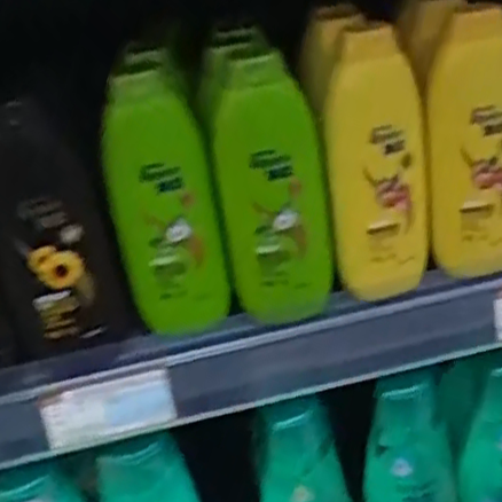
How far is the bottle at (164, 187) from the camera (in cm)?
46.1
